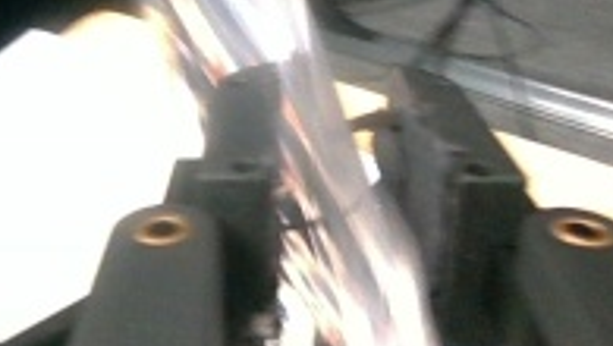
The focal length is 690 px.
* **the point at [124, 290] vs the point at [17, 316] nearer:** point at [124, 290]
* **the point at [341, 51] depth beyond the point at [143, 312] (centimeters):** 142.6
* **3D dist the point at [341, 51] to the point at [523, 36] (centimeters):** 37.7
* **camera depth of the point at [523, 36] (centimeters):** 140.1
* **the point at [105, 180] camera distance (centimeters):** 44.0
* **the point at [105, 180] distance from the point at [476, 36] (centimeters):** 113.5
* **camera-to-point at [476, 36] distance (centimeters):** 142.5
